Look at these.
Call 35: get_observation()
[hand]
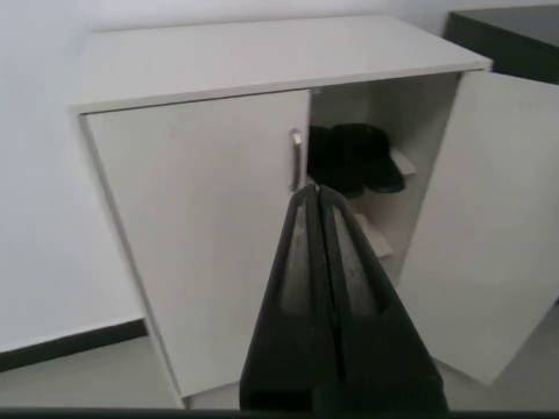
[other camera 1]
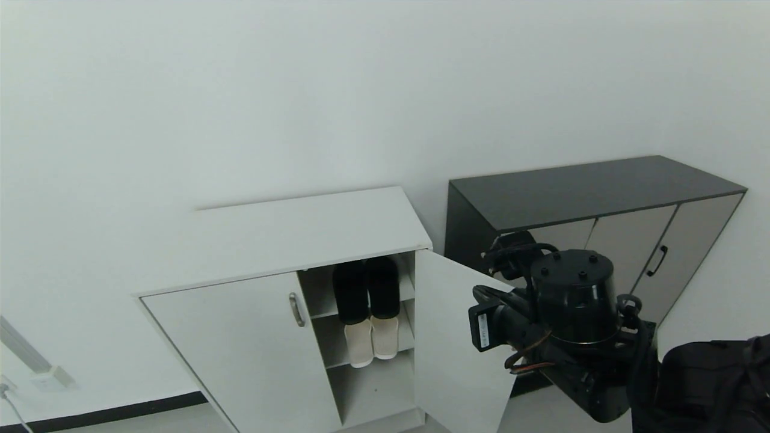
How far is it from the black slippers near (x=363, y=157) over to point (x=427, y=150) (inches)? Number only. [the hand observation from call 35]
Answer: 3.9
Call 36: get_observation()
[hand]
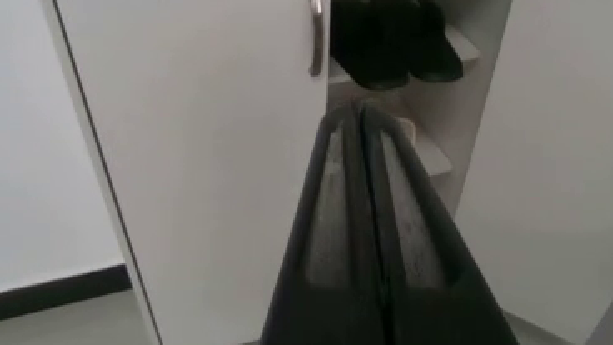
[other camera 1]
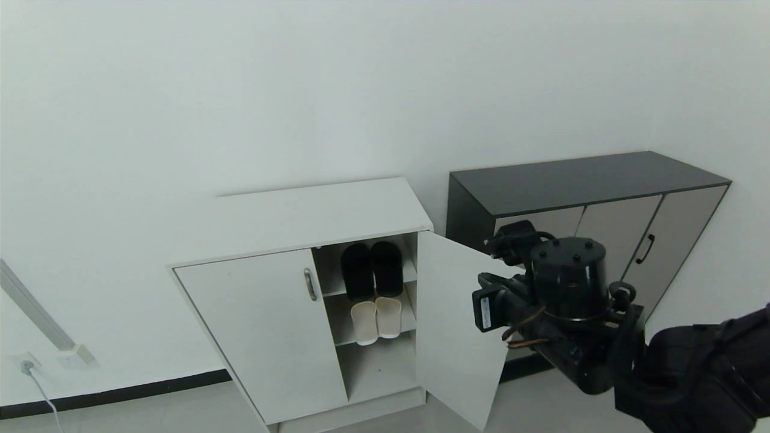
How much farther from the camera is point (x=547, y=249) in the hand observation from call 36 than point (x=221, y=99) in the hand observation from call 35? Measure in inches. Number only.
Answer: 13.6
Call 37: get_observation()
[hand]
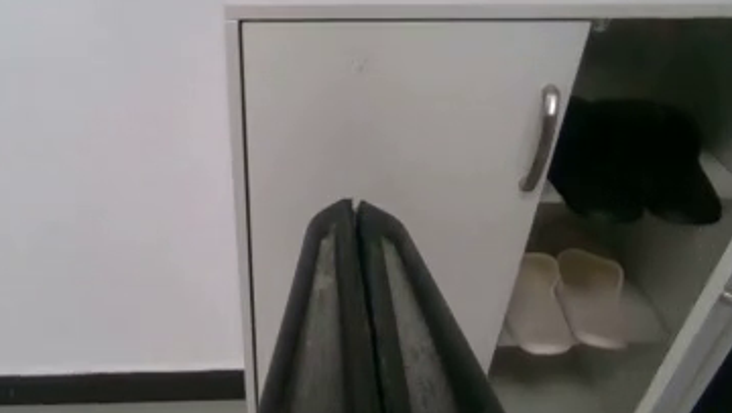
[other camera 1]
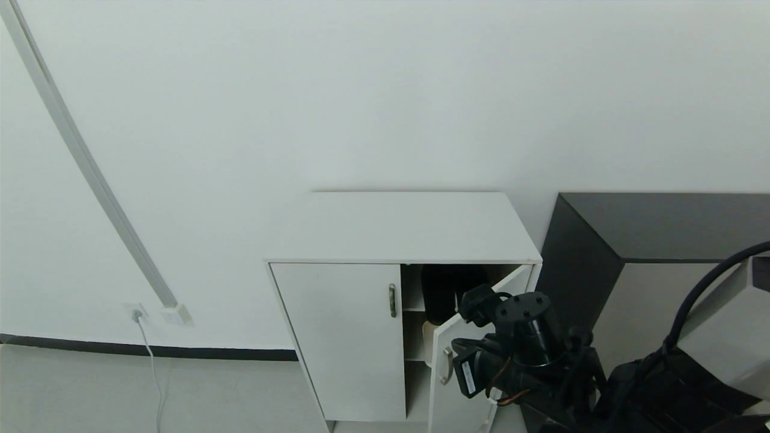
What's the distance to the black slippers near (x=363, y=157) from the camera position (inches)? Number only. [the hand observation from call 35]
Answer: 24.5
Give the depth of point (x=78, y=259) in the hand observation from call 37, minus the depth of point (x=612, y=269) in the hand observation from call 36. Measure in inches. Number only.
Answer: 5.2
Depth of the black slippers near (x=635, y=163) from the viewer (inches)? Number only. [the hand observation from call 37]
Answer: 25.4
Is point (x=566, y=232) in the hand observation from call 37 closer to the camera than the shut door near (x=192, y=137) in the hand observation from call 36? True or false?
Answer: false
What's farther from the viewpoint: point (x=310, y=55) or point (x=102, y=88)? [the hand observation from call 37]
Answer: point (x=102, y=88)
